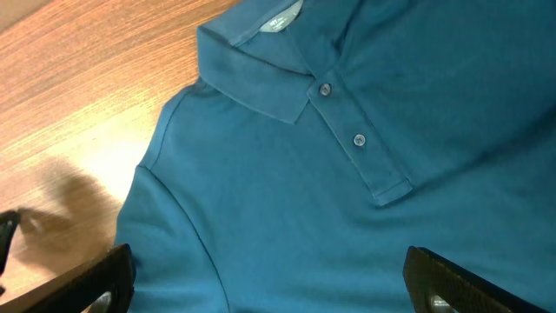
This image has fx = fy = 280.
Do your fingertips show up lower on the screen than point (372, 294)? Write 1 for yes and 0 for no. 0.
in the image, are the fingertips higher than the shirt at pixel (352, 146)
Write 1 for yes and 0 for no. 0.
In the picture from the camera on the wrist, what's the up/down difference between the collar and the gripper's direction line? Up by 13 millimeters.
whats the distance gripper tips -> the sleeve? Roughly 283 millimeters.
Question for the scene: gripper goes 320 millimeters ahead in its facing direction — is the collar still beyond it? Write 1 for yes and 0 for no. 0
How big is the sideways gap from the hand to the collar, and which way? Left by 7 millimeters.
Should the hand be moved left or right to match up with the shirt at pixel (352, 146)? Right.
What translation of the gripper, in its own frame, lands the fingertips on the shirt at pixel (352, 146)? Right by 75 millimeters, then down by 37 millimeters, then forward by 187 millimeters.
